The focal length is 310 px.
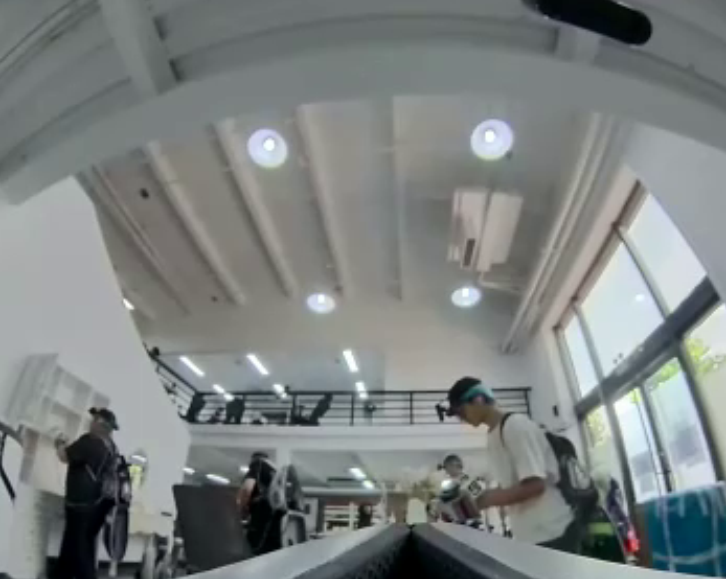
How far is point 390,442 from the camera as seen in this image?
5.627m

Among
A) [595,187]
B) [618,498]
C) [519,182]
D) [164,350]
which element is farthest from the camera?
[164,350]

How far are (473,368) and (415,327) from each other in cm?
172.0

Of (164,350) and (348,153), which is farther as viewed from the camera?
(164,350)

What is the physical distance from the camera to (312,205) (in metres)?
6.255

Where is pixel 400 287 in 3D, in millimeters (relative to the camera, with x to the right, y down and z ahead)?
(867, -63, 7420)

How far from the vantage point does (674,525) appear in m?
1.085

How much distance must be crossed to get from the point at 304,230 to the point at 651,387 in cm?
654.3

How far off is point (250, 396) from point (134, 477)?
4.311 metres

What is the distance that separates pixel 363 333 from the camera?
24.824 feet

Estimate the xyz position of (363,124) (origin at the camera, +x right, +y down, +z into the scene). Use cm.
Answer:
(-4.0, -259.7, 495.0)

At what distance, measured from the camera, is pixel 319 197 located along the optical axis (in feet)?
19.290

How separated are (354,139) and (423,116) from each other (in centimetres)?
115.2

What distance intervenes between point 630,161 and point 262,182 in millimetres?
5729

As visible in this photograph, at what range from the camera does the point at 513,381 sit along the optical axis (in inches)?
251.67

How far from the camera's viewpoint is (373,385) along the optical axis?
7.825 metres

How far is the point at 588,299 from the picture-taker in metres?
4.727

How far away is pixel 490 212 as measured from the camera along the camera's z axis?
484.1 centimetres

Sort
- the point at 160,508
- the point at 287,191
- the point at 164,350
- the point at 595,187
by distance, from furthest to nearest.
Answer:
the point at 164,350
the point at 287,191
the point at 595,187
the point at 160,508

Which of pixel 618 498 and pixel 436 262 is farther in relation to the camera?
pixel 436 262

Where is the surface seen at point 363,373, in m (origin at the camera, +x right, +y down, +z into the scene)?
(-0.022, 2.135, 7.977)

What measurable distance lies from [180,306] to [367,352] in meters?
5.088

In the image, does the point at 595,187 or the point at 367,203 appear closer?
the point at 595,187
